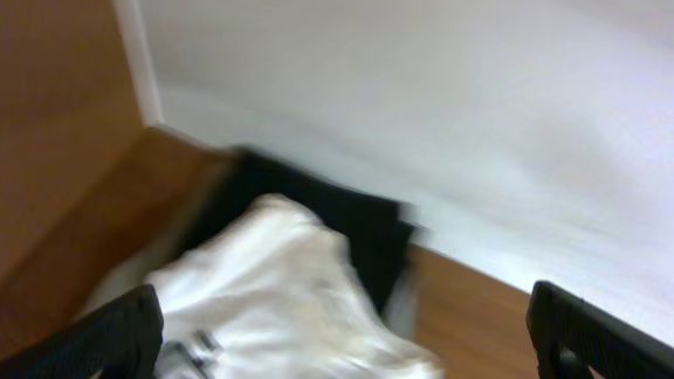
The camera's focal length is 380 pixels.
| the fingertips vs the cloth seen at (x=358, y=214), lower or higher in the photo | Lower. |
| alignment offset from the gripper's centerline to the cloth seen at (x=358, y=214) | Right: 1.3 centimetres; down: 18.5 centimetres. |
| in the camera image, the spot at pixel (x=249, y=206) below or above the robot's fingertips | Above. |
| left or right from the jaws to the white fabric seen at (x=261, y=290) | Left. |
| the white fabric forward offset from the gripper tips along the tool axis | 21.6 centimetres. |
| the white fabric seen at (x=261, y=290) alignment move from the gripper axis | Left: 8.6 centimetres; down: 20.3 centimetres. |
